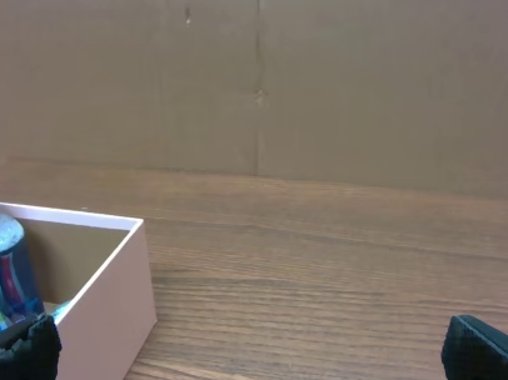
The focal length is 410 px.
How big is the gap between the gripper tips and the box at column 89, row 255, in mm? roughly 278 millimeters
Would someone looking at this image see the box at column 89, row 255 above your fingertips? yes
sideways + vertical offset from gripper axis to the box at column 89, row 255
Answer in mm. left by 132 millimeters, down by 119 millimeters
